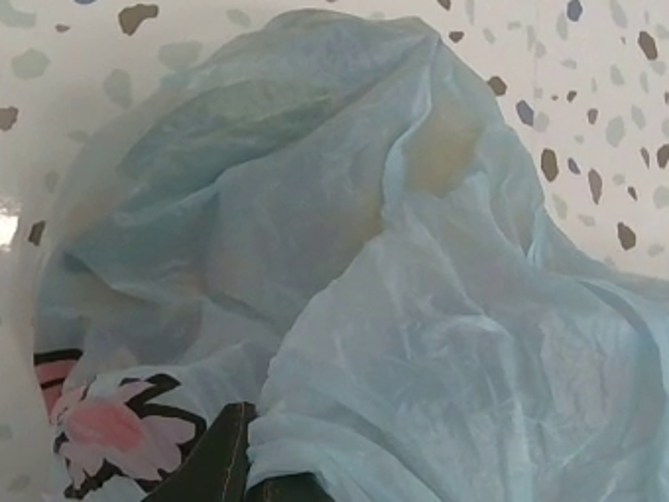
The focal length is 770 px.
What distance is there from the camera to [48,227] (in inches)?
11.22

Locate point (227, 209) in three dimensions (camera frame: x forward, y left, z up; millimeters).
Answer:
(219, 31, 12)

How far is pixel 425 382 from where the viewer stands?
4.94 inches

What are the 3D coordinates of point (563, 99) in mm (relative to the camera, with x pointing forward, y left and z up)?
(457, -132, 87)

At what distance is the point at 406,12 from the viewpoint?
0.39 meters

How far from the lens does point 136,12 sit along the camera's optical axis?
0.31 metres

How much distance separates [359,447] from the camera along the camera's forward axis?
0.11 metres

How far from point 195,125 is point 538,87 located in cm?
26.9

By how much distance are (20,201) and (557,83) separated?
1.018ft

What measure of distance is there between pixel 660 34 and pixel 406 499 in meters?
0.49

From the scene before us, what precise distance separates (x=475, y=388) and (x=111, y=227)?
139mm

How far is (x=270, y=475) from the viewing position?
10.3cm

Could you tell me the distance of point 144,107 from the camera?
0.30 metres

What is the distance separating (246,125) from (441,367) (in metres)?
0.12

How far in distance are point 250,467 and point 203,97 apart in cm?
15.3

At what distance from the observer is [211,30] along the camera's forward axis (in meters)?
0.33

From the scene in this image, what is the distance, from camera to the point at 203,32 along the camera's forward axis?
33.0cm

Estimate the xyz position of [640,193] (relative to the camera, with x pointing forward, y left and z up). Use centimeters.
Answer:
(49.0, -19.1, 3.5)
